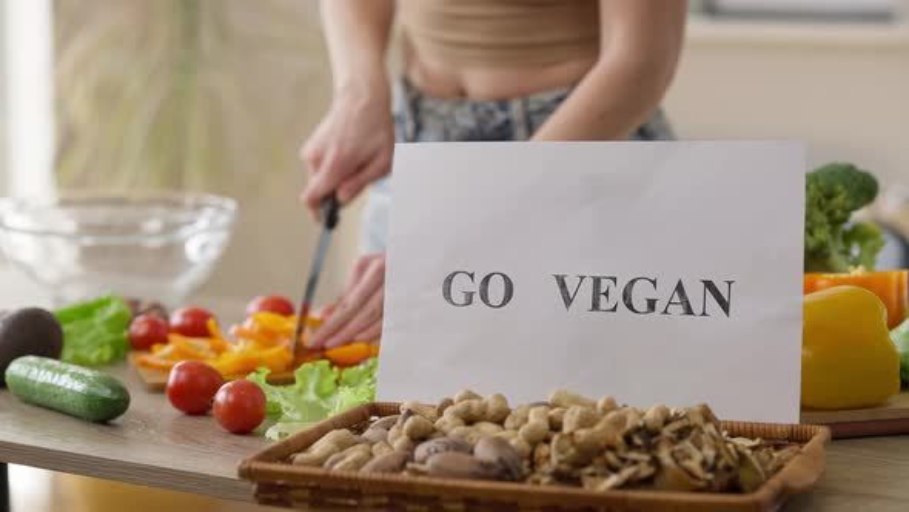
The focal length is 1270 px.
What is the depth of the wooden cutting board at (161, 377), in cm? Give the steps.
Edge pixels: (129, 362), (293, 381)
Real span ~ 19.9 cm
Apparent span = sqrt((293 - 129)**2 + (381 - 362)**2) = 165 px
Distance = focal length * real span / apparent span = 1270 * 19.9 / 165 = 153.2 cm
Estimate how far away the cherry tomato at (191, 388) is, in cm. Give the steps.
Edge pixels: (204, 362), (179, 411)
Real span ~ 5.9 cm
Apparent span = sqrt((204 - 179)**2 + (411 - 362)**2) = 55 px
Distance = focal length * real span / apparent span = 1270 * 5.9 / 55 = 136.2 cm
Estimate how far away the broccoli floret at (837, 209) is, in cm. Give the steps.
Edge pixels: (844, 163), (844, 272)
Real span ~ 14.1 cm
Apparent span = 272 - 163 = 109 px
Distance = focal length * real span / apparent span = 1270 * 14.1 / 109 = 164.3 cm
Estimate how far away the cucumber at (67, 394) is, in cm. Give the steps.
Edge pixels: (5, 371), (129, 406)
Real span ~ 13.9 cm
Apparent span = sqrt((129 - 5)**2 + (406 - 371)**2) = 129 px
Distance = focal length * real span / apparent span = 1270 * 13.9 / 129 = 136.8 cm
